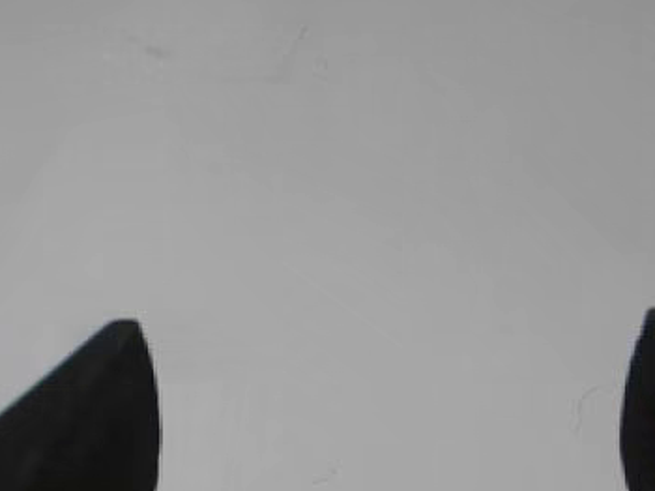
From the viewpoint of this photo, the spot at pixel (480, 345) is 36.1 centimetres away.
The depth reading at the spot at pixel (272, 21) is 46.4 centimetres.
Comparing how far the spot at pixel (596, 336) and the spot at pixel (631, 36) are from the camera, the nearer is the spot at pixel (596, 336).
